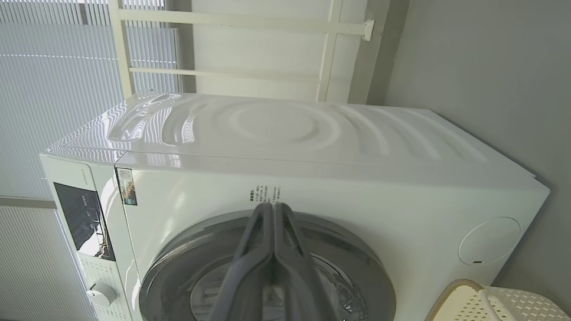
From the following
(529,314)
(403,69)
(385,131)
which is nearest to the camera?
(529,314)

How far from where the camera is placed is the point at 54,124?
1.495 meters

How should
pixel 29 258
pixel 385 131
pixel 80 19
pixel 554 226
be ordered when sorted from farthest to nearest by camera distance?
pixel 29 258 > pixel 80 19 > pixel 385 131 > pixel 554 226

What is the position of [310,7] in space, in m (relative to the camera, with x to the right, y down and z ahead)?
(0.102, -0.640, 1.283)

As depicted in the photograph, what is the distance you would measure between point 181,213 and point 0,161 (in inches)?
74.49

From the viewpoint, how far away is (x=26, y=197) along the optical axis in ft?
5.481

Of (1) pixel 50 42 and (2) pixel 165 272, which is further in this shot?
(1) pixel 50 42

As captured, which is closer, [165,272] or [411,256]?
[165,272]

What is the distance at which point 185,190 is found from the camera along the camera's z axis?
1.415ft

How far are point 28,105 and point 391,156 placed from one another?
1.831 metres

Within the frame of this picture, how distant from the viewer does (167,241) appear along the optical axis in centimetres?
46.6

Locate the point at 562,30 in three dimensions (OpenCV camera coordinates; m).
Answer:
(0.464, -0.218, 0.514)

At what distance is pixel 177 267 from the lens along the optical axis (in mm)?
455

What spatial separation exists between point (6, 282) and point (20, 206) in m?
0.784

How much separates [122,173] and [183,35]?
108.4 centimetres

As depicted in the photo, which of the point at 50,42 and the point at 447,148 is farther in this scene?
the point at 50,42

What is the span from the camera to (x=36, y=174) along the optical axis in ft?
5.238

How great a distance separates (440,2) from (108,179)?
983mm

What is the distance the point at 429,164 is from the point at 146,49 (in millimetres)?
1308

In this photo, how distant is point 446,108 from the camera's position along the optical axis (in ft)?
2.679

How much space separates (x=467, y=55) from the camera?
75.9 centimetres

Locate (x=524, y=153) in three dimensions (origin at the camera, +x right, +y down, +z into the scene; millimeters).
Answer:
(445, -13, 564)

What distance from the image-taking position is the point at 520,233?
0.506 meters
